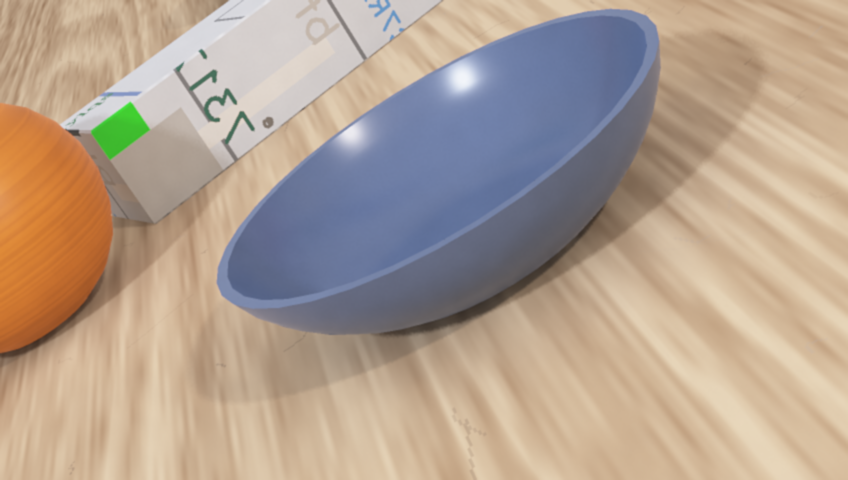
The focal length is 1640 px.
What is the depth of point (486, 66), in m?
0.432
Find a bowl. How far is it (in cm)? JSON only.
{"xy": [452, 181], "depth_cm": 42.8}
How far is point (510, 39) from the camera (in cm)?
42.7
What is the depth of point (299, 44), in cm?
59.2
